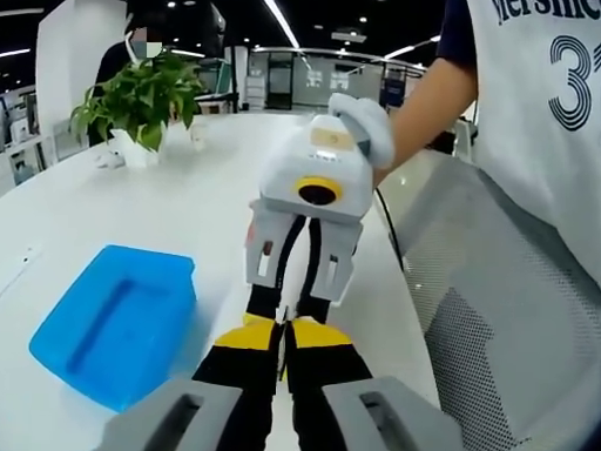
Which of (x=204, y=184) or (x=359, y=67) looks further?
(x=359, y=67)

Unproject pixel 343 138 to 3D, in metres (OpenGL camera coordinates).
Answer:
(0.026, 0.051, -0.139)

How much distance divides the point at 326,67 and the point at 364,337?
6.435 metres

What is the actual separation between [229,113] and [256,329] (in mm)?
2031

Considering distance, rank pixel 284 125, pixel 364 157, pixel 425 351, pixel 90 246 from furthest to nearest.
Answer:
1. pixel 284 125
2. pixel 90 246
3. pixel 425 351
4. pixel 364 157

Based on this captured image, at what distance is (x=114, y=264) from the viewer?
22.9 cm

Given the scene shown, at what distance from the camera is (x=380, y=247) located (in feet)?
1.195

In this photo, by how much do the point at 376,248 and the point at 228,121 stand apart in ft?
4.057

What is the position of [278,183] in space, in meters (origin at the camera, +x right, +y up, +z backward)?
(-0.013, 0.025, -0.148)

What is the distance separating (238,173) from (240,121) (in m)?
0.886

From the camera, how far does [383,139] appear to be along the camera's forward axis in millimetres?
145

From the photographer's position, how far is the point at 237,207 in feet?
1.432

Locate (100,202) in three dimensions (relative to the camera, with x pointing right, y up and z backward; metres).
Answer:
(-0.429, 0.042, -0.405)

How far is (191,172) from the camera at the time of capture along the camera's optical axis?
1.878 feet

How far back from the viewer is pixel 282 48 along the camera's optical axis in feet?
16.506

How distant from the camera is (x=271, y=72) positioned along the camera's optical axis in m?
5.316

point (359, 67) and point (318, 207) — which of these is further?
point (359, 67)

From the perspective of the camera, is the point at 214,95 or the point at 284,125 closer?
the point at 284,125

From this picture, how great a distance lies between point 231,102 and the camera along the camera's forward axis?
1683 mm

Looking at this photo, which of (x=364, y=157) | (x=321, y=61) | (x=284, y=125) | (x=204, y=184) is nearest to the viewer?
(x=364, y=157)

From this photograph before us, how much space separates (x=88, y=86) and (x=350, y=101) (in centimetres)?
348.7

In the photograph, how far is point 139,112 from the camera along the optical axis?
46.3cm

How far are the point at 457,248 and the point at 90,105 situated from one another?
32.42 inches
